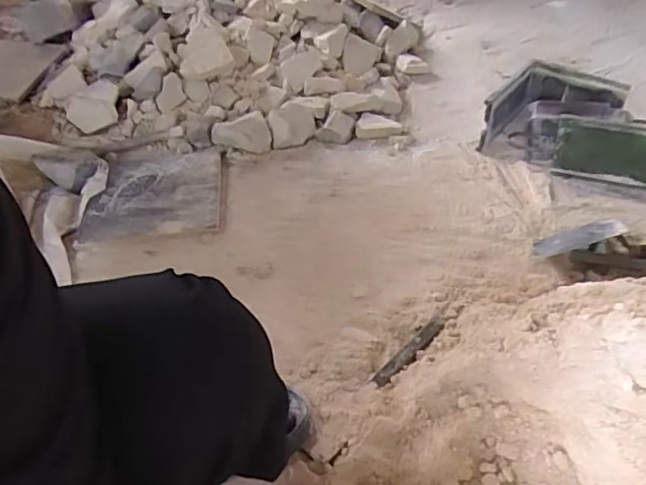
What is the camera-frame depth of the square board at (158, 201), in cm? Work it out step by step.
Opposite edges: (85, 208), (221, 194)
Actual span parallel to the image plane ~ 26.3 cm
Apparent span = sqrt((221 - 85)**2 + (208 - 194)**2) = 137 px
Focal length ~ 570 px
Depth = focal length * actual span / apparent span = 570 * 26.3 / 137 = 109.4 cm
